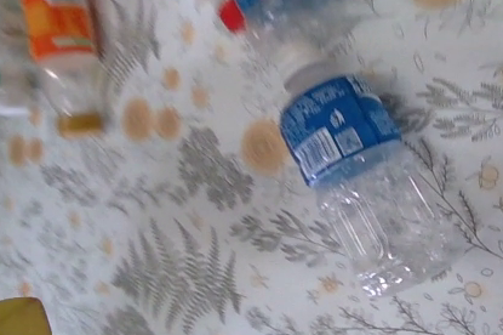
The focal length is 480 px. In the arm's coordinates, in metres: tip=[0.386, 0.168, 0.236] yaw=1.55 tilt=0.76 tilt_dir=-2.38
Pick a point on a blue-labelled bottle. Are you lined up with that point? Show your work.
Blue-labelled bottle: at (378, 206)
Spot straight below the gripper: (491, 218)
Gap right in the image ≈ -0.069 m
Gap up in the image ≈ 0.006 m
Image right, in the arm's axes = (cos(yaw), sin(yaw)) = (cos(1.55), sin(1.55)) = (0.021, 1.000)
Image up, in the arm's axes = (-sin(yaw), cos(yaw)) = (-1.000, 0.021)
Move = gap right × image right + gap up × image up = -0.069 × (0.021, 1.000) + 0.006 × (-1.000, 0.021) = (-0.007, -0.069) m
Goal = tip + move = (0.386, 0.168) + (-0.007, -0.069) = (0.379, 0.099) m
Length of the move = √((-0.007)² + (-0.069)²) = 0.069 m
Lined up (within 0.02 m)? 0.069 ≥ 0.02, so no
